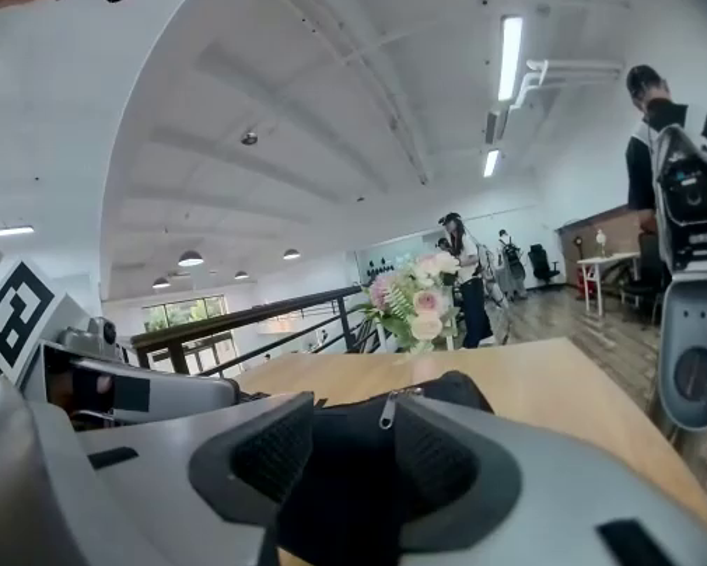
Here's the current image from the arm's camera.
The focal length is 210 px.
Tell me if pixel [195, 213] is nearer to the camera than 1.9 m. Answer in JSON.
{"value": false}
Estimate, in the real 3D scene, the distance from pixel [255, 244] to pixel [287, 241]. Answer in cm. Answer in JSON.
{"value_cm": 102.2}
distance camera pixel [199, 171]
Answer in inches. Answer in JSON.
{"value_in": 119.3}
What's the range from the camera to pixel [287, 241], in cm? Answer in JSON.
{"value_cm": 615.3}
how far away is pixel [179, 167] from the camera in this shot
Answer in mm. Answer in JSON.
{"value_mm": 2723}
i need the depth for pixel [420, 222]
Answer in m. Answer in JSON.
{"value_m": 5.483}
